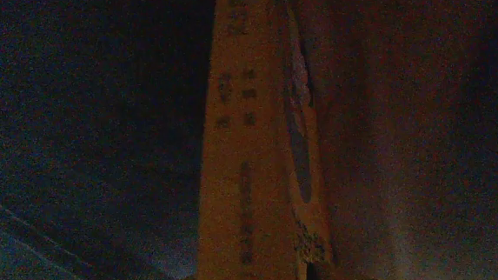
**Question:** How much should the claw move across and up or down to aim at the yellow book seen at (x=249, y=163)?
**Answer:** Left 0.2 inches and up 1.6 inches.

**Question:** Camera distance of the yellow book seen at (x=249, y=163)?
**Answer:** 2.7 inches.

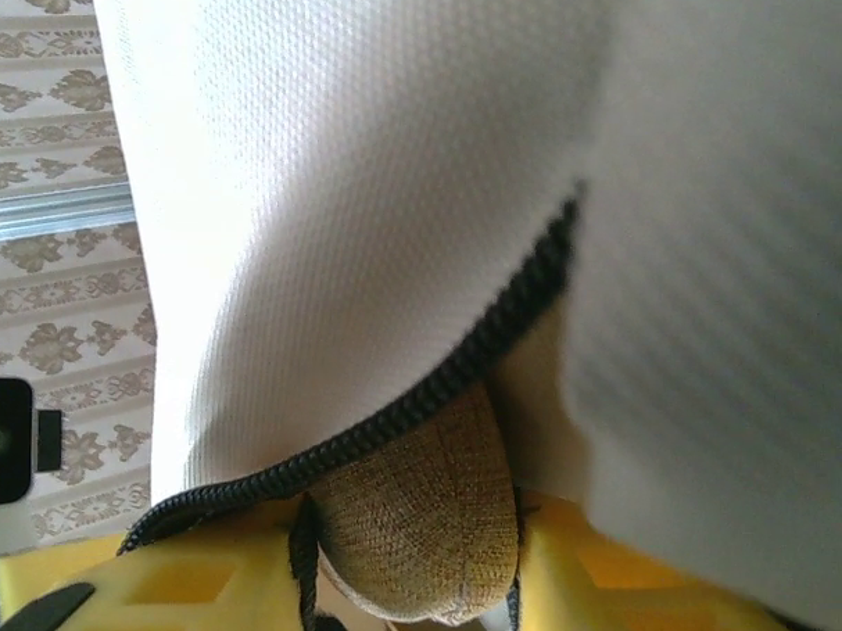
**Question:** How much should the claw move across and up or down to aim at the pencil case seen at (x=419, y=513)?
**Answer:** Right 0.0 inches and up 0.5 inches.

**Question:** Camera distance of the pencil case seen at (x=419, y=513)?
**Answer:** 3.0 inches.

